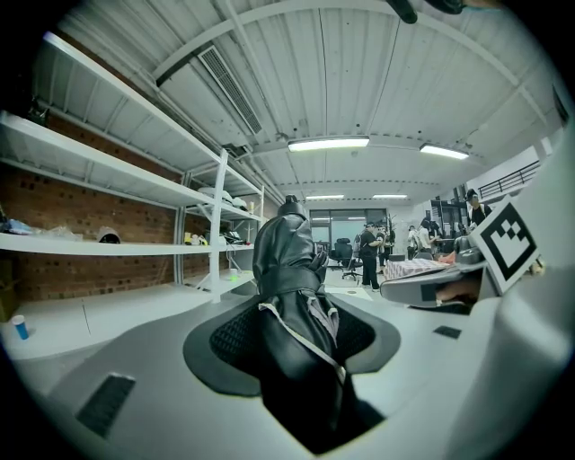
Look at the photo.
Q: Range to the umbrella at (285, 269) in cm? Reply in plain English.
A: Close to 9 centimeters.
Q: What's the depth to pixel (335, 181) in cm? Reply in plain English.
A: Roughly 380 centimeters from the viewpoint.
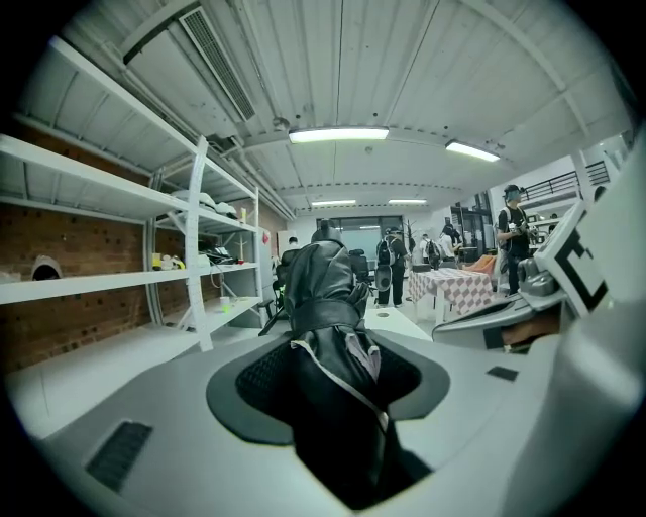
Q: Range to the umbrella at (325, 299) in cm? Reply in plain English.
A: Close to 10 centimeters.
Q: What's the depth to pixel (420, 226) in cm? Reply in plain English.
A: Roughly 512 centimeters from the viewpoint.
